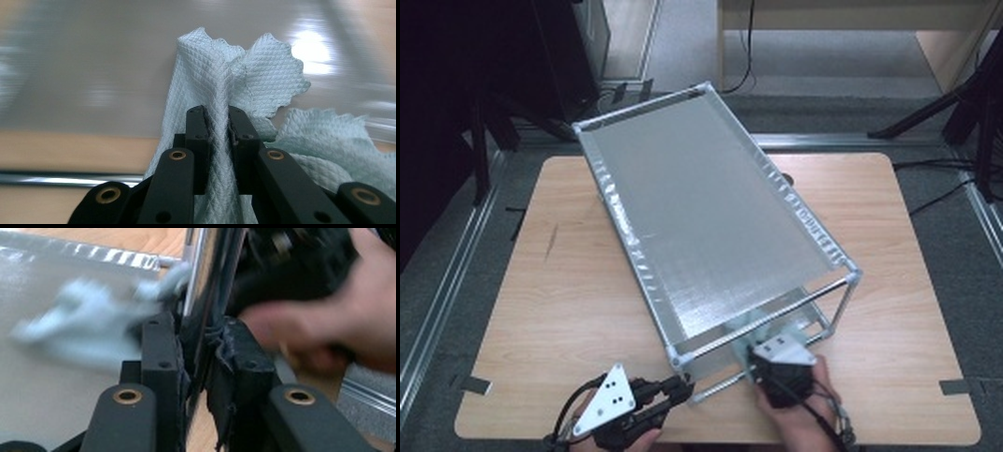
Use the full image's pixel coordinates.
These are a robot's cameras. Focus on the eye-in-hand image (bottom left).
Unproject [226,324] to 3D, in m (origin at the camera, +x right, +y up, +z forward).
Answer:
(0.008, 0.004, 0.102)

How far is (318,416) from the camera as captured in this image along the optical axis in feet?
0.231

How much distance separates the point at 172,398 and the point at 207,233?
0.131ft

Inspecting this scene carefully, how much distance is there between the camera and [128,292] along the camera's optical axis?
0.305 metres

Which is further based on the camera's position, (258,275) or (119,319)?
(119,319)

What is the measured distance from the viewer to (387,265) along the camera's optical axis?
8.22 inches

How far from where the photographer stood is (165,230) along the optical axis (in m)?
0.445

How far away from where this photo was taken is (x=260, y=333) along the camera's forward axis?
0.627 ft

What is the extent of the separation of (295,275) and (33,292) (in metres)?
0.208

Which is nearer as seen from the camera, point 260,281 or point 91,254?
point 260,281

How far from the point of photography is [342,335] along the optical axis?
7.65 inches

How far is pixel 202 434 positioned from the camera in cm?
19.7

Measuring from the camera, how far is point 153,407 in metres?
0.070

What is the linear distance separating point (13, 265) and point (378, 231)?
29.3cm

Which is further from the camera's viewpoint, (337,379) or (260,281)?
(337,379)

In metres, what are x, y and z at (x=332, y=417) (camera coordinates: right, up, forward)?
(0.025, -0.015, 0.070)

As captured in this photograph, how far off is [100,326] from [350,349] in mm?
163
